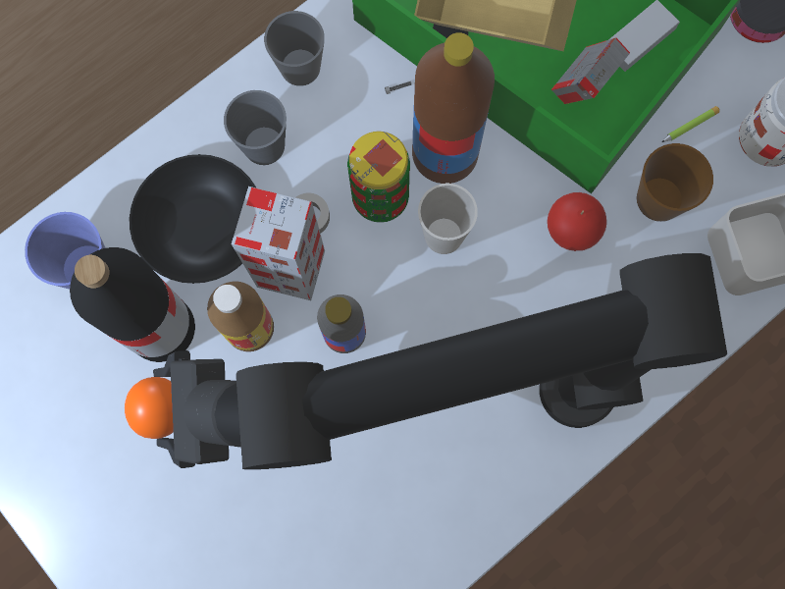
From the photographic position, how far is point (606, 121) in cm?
136.8

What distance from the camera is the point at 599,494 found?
201.6 cm

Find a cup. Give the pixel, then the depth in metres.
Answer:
[295, 46], 1.384 metres

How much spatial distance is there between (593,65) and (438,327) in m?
0.385

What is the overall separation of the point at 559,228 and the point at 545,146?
0.380 feet

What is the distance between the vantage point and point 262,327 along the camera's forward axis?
1230 millimetres

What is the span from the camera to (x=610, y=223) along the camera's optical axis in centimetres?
134.1

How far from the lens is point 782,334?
6.834 ft

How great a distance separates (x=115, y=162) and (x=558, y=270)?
1.969 ft

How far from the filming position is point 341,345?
48.92 inches

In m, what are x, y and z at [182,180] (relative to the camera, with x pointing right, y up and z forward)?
(-0.274, 0.149, 1.340)

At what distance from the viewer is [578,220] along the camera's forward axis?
127.1 cm

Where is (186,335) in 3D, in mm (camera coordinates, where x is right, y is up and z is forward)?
(-255, -51, 1276)

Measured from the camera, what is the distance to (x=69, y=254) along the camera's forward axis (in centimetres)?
133.1

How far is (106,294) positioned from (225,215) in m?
0.328

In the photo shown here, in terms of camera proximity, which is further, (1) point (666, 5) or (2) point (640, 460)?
(2) point (640, 460)

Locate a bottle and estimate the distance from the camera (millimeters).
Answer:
(130, 303), 1064 millimeters

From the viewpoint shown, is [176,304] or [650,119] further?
[650,119]
